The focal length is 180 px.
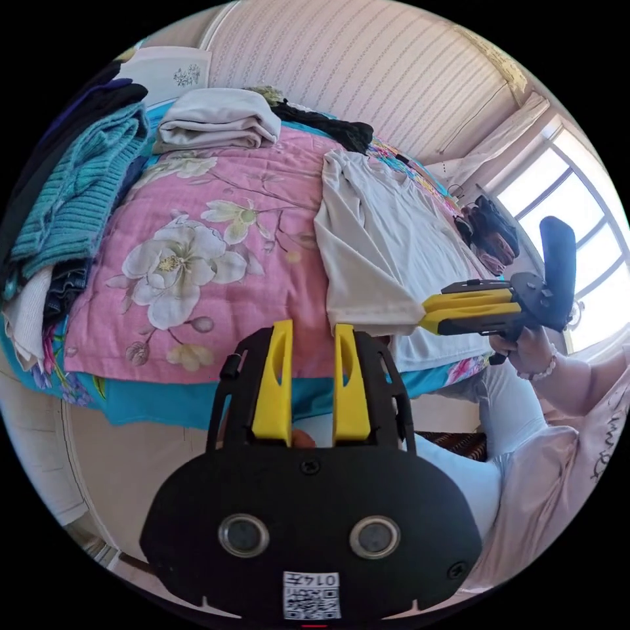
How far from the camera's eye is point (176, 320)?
0.135 metres

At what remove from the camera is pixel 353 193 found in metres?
0.306

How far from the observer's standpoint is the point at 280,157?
0.973ft

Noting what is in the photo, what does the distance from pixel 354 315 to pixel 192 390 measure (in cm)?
18.3

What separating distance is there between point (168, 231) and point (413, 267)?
0.359 metres

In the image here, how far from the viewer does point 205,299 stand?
148 millimetres

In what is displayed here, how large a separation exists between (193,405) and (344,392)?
0.567 ft

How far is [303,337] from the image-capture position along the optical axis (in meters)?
0.183

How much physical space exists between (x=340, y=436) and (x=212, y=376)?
137 mm

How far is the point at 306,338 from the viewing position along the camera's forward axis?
184 millimetres

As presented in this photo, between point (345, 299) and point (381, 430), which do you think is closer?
point (381, 430)

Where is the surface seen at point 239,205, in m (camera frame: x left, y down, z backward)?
(0.097, -0.146, -0.195)

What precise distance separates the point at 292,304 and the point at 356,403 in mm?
132

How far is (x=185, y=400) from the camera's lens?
5.94 inches

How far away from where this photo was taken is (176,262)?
0.472ft

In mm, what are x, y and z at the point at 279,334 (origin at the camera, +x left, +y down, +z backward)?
(21, 8, -104)

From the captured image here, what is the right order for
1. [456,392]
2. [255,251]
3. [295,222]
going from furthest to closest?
[456,392] → [295,222] → [255,251]

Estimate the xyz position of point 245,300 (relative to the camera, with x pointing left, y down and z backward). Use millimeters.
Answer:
(66, -19, -165)

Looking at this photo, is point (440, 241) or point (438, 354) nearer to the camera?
point (438, 354)

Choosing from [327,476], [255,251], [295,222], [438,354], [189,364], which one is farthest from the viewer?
[438,354]

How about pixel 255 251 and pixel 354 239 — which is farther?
pixel 354 239

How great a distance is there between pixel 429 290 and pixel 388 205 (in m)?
0.248

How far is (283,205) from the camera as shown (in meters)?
0.226
